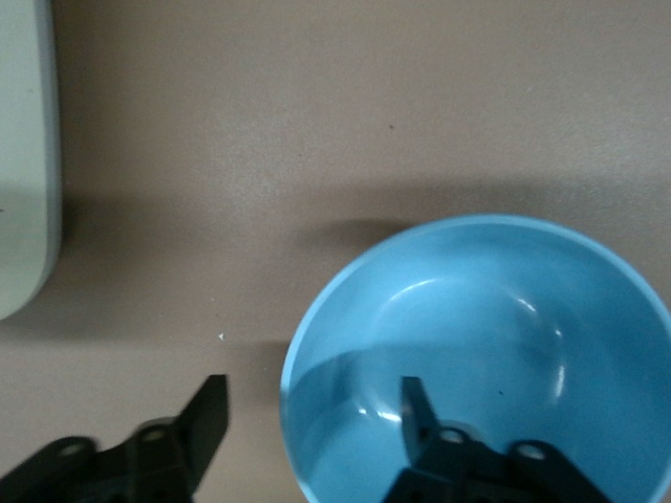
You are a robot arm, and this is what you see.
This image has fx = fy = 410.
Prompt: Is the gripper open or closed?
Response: Open

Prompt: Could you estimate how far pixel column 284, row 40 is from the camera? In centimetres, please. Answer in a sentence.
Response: Measured from the camera, pixel column 284, row 40 is 17.4 centimeters away.

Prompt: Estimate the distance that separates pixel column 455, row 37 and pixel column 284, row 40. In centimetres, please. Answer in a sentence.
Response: A straight line from pixel column 455, row 37 to pixel column 284, row 40 would be 7.3 centimeters long.

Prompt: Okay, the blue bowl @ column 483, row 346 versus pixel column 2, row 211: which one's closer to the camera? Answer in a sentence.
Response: The nearer to the camera, of the blue bowl @ column 483, row 346 and pixel column 2, row 211, is pixel column 2, row 211.

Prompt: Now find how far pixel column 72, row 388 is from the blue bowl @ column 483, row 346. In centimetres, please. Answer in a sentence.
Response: distance from the blue bowl @ column 483, row 346 to pixel column 72, row 388 is roughly 20.5 centimeters

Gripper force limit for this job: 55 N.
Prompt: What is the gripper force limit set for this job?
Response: The gripper force limit is 55 N.

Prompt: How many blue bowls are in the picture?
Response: One

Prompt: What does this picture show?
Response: A robot gripper with two black fingers is above a beige surface, with a shiny blue bowl at the lower right and part of a pale, rounded-corner object at the left edge.

